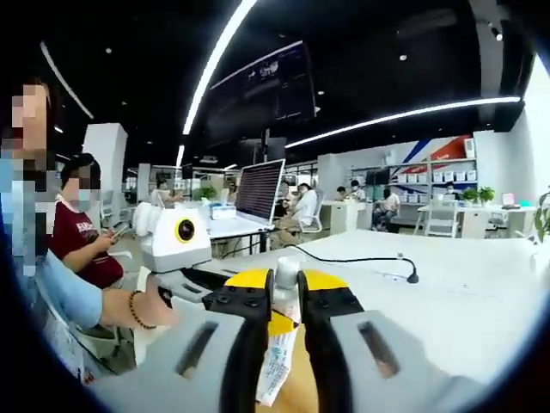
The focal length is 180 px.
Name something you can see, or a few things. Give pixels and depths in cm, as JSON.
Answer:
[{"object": "hanging wall screen", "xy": [258, 95], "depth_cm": 67.9}, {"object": "open laptop", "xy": [260, 189], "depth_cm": 73.1}]

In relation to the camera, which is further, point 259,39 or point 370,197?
point 370,197

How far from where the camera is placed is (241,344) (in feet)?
0.145

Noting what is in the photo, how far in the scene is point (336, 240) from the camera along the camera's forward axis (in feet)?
2.888

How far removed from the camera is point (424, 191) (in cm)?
379.6

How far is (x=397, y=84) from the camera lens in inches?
91.31

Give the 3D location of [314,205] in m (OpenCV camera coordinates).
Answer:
(0.482, 0.203, 2.698)

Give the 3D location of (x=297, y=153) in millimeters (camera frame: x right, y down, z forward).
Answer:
(507, -1288, 6067)

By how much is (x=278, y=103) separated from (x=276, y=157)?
1442 mm

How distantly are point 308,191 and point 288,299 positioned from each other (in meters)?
2.672

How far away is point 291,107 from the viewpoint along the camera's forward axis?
1.974 feet

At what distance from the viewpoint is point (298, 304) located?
0.100 m

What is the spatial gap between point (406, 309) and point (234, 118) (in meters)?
0.911

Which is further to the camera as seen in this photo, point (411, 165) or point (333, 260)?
point (411, 165)

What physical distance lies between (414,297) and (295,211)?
8.124 ft

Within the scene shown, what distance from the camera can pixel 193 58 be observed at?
1.907 metres

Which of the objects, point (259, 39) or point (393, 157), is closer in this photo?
point (259, 39)

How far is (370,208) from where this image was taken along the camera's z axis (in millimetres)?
3709
